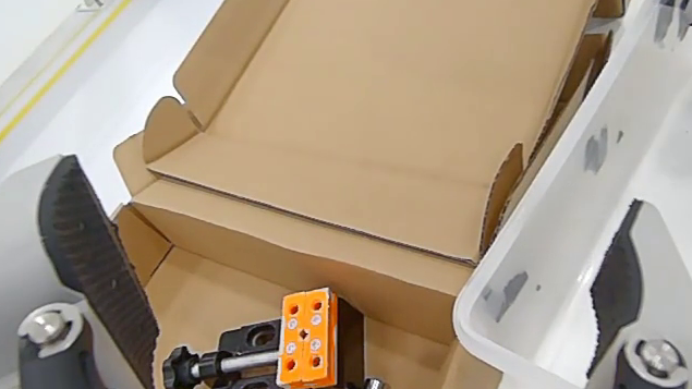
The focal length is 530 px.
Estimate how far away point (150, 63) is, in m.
2.281
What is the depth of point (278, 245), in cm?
33.8
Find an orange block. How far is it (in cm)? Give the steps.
Pixel: (311, 315)
Endpoints: (306, 291), (307, 388)
Span in pixels = √((307 − 306)² + (388 − 291)²) = 97 px
Real span ≈ 5.6 cm
Depth = focal length × real span / span in pixels = 530 × 5.6 / 97 = 30.6 cm
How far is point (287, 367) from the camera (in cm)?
30.2
